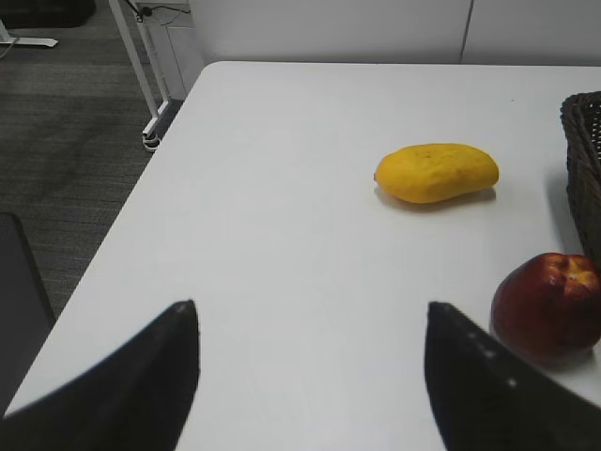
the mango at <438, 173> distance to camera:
44.2cm.
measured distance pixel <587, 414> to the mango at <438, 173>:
38.7cm.
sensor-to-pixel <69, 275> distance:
131.0cm.
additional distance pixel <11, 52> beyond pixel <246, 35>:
158.6cm.
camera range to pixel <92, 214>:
146.6cm.
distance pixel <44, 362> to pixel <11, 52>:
242.5cm.
